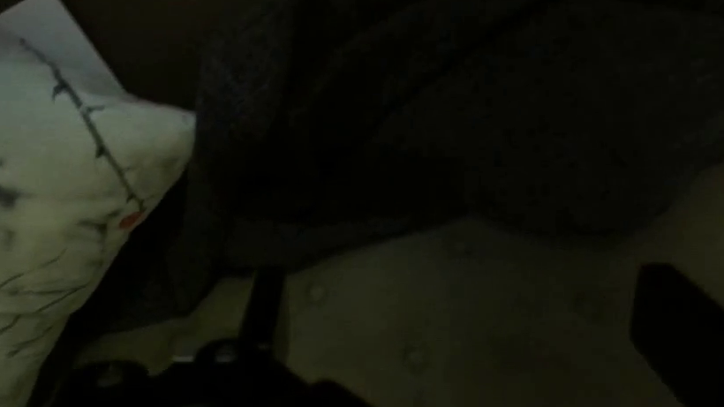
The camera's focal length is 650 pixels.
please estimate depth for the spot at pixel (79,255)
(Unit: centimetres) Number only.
53.1

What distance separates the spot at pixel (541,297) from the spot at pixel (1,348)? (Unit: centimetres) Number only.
47.0

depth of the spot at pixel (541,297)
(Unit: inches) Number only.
23.4

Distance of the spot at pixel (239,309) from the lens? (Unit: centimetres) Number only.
67.8

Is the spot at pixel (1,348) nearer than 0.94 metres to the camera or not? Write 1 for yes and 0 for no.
1

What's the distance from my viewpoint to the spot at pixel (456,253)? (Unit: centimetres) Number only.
65.7

